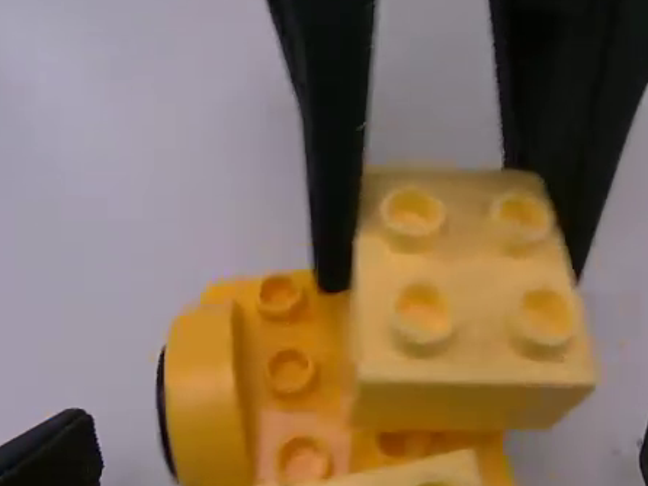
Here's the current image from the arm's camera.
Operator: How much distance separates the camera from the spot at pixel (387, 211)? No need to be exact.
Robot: 3 inches
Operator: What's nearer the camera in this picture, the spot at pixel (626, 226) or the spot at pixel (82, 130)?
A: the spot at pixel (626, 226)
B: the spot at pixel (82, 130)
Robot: A
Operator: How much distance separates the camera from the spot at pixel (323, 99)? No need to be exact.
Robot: 3 inches
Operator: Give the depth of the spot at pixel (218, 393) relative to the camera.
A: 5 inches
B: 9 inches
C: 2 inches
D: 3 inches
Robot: D
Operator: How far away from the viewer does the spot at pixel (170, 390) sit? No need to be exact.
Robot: 3 inches
